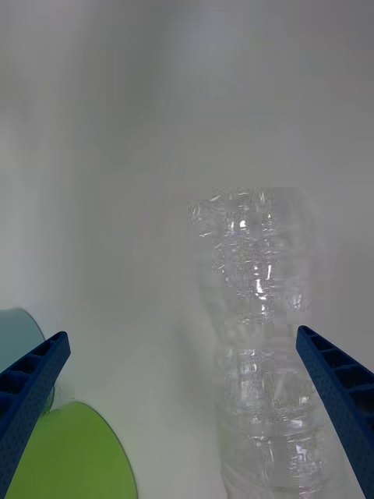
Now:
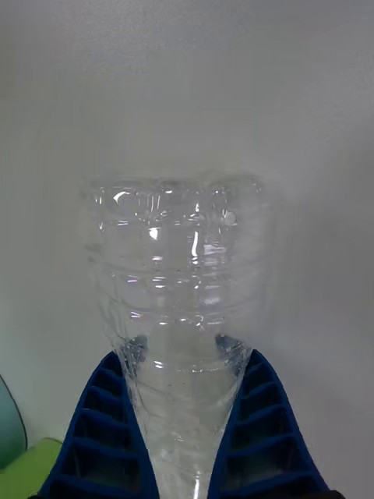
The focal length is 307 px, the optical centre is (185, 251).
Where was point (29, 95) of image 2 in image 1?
[162, 128]
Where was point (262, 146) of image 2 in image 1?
[342, 208]
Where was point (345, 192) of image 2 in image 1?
out of view
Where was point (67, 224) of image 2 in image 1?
[162, 227]
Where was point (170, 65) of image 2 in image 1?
[287, 140]
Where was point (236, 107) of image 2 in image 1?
[330, 179]
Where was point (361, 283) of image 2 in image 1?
out of view
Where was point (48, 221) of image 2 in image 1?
[145, 221]
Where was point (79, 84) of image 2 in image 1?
[210, 132]
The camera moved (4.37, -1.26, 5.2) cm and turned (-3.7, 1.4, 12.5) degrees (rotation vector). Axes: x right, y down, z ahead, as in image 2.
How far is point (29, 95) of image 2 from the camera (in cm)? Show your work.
Match in image 1: (162, 128)
Lens distortion: small
With the camera's turn undone = (162, 128) rotated by (3.7, -1.4, -12.5) degrees = (125, 113)
Disparity in x = 125 - 29 = 96 px
Pixels from centre = 125 - 185 = -60 px
Depth = (focal length * move right - pixels from centre * move ahead) / disparity = (307 * 4.37 - (-60) * 5.2) / 96 = (1341.59 - (-312)) / 96 = 1653.59 / 96 = 17.2 cm
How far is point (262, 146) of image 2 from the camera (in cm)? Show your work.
Match in image 1: (342, 208)
Lens distortion: small
With the camera's turn undone = (342, 208) rotated by (3.7, -1.4, -12.5) degrees = (320, 156)
Disparity in x = 320 - 262 = 58 px
Pixels from centre = 320 - 185 = 135 px
Depth = (focal length * move right - pixels from centre * move ahead) / disparity = (307 * 4.37 - 135 * 5.2) / 58 = (1341.59 - 702) / 58 = 639.59 / 58 = 11.0 cm
